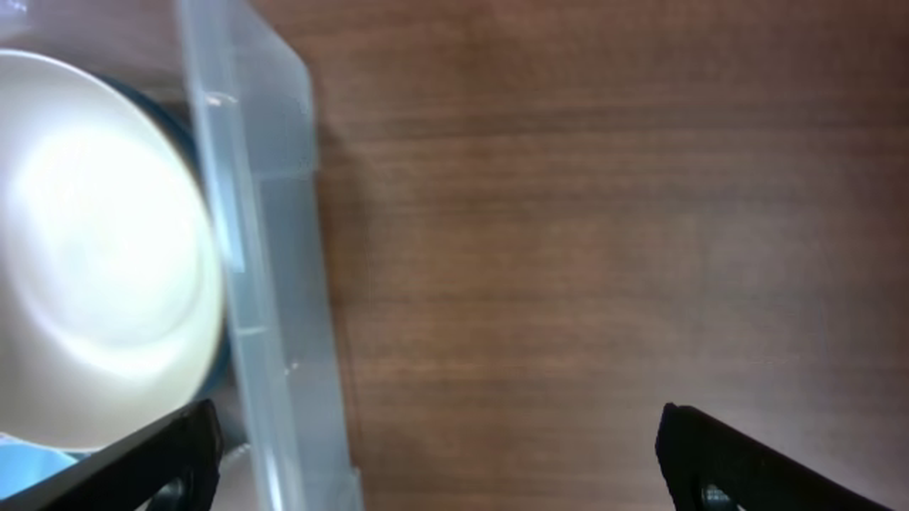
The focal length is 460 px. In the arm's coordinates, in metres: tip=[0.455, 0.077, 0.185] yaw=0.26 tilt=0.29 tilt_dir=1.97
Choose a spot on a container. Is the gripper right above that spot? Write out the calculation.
Container: at (193, 50)
Going straight down, the gripper lands at: (465, 267)
Error right in the picture ≈ -0.085 m
Error up in the picture ≈ 0.091 m
Picture right, in the arm's axes = (cos(yaw), sin(yaw)) = (cos(0.26), sin(0.26)) = (0.966, 0.257)
Picture up, in the arm's axes = (-sin(yaw), cos(yaw)) = (-0.257, 0.966)
Move = error right · picture right + error up · picture up = -0.085 · (0.966, 0.257) + 0.091 · (-0.257, 0.966) = (-0.105, 0.066) m
Target = tip + move = (0.455, 0.077) + (-0.105, 0.066) = (0.350, 0.143) m
Length of the move = √((-0.105)² + 0.066²) = 0.124 m
Lined up (within 0.02 m)? 0.124 ≥ 0.02, so no
